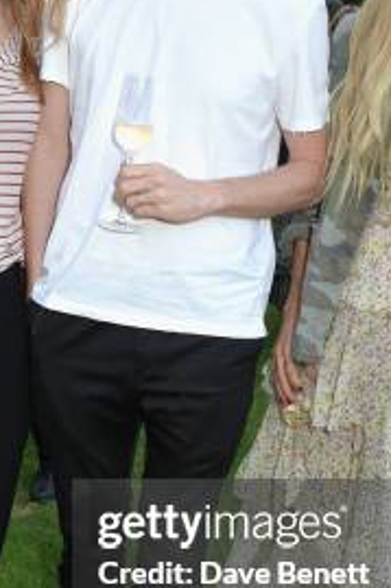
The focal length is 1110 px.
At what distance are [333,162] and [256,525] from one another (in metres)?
1.13

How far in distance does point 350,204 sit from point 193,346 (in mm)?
539

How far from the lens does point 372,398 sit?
2710mm

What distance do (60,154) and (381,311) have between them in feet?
2.78

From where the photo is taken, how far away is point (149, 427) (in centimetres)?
259

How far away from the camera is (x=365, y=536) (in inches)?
110

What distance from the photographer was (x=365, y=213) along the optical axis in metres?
2.65

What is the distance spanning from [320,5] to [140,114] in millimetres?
499

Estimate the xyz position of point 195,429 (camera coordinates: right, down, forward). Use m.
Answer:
(0.00, 0.31, 2.51)

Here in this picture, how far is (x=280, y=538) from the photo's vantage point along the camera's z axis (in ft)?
10.3

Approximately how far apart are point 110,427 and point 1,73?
2.76 ft

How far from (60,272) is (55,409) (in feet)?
1.08

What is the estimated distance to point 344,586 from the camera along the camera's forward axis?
2.82 meters

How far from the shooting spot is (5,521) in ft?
8.82

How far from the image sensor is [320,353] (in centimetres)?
276

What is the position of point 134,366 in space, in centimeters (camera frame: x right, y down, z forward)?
(-14, 16, 245)

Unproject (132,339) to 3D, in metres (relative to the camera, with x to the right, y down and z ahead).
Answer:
(-0.14, 0.10, 2.43)

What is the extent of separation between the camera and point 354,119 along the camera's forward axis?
102 inches
